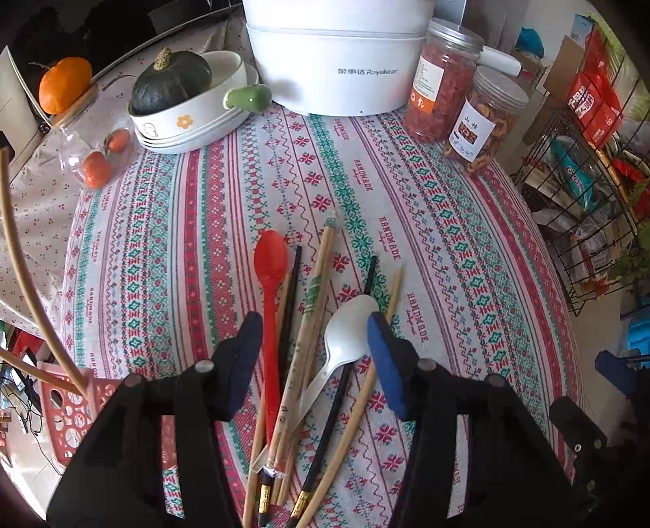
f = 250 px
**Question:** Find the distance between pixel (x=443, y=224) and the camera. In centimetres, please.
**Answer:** 20.9 cm

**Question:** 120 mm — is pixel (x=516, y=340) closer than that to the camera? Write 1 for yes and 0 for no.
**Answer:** 0

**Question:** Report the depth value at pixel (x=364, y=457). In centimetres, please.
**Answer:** 13.6 cm

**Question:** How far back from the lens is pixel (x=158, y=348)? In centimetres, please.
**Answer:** 17.0 cm

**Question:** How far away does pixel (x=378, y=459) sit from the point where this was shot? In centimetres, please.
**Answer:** 13.4 cm

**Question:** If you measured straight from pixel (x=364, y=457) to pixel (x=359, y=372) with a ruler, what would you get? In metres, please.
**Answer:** 0.069 m

